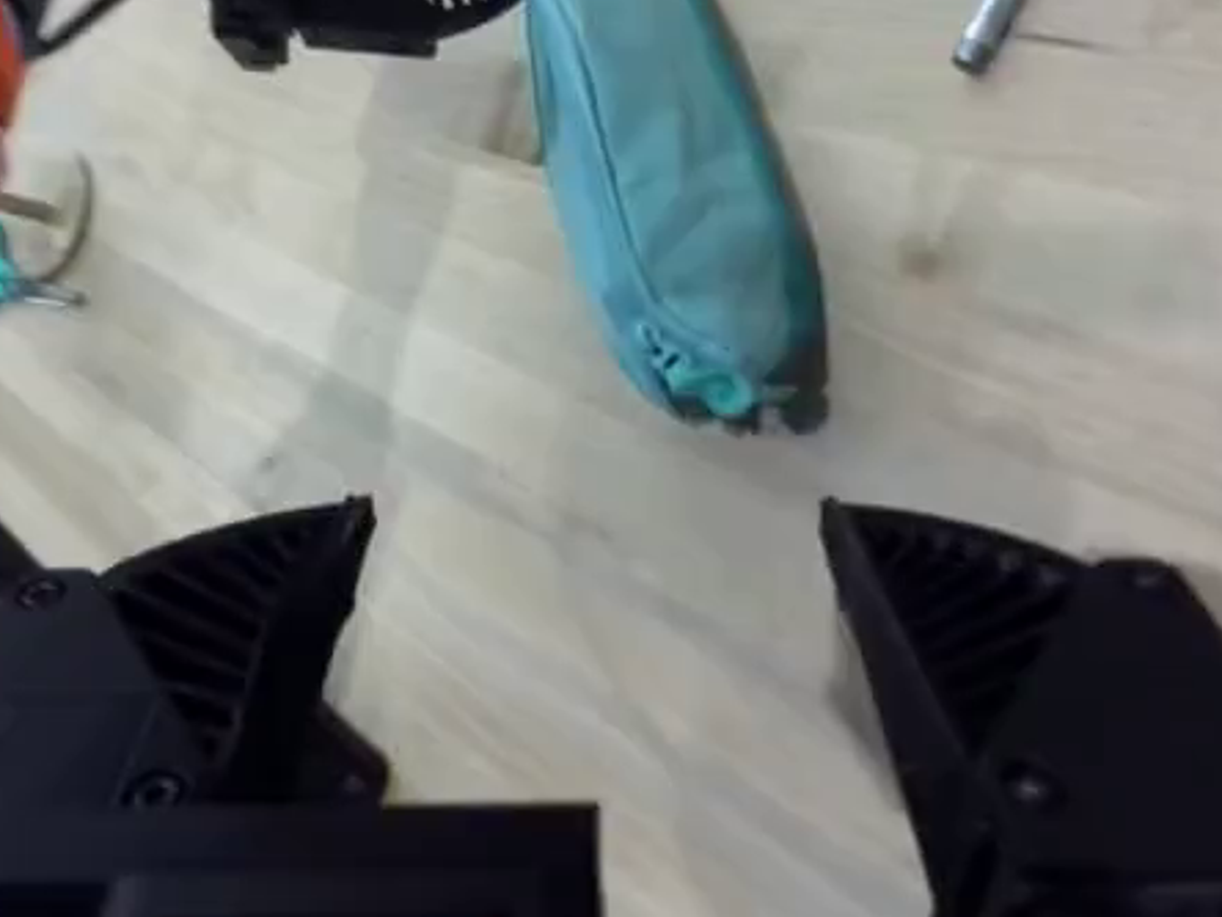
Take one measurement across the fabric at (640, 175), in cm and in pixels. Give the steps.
Real size ≈ 8.2 cm
Opposite edges: (556, 208), (764, 127)
Apparent size = sqrt((764 - 556)^2 + (208 - 127)^2) = 223 px
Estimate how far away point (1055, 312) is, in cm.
33.3
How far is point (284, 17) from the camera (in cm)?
36.1
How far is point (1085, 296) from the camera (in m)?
0.328
